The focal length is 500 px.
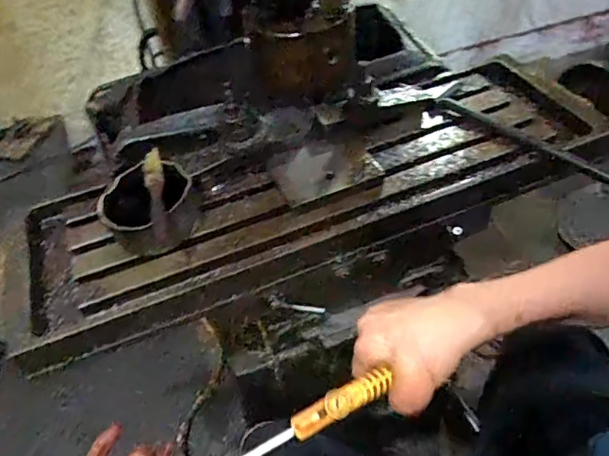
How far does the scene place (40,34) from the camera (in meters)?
1.516

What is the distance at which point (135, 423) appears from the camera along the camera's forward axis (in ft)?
4.574

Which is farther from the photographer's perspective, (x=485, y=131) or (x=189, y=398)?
(x=189, y=398)

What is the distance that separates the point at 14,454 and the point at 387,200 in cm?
124.7

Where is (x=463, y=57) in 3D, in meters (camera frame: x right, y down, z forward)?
(0.757, -0.809, 2.391)

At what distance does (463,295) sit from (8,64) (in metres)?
1.687

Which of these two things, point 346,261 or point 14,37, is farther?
point 14,37

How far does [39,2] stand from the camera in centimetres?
143.6

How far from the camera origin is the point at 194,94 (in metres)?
0.895

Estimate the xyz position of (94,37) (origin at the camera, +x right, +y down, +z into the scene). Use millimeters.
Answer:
(-650, -589, 1547)

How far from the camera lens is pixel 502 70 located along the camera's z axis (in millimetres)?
808

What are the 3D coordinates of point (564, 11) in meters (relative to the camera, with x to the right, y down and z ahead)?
(1.173, -0.975, 2.271)

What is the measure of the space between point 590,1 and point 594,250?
2.445 metres

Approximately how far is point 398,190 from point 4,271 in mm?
507

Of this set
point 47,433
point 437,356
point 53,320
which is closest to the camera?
point 437,356

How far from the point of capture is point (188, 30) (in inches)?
34.40

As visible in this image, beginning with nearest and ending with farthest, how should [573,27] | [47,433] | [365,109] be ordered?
[365,109] → [47,433] → [573,27]

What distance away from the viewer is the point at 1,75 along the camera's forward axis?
1.609 meters

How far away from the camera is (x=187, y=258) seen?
594 mm

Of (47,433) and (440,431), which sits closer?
(440,431)

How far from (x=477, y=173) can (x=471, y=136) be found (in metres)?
0.075

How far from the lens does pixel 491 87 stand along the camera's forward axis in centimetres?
78.7

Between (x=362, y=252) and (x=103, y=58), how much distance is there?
133.1 cm
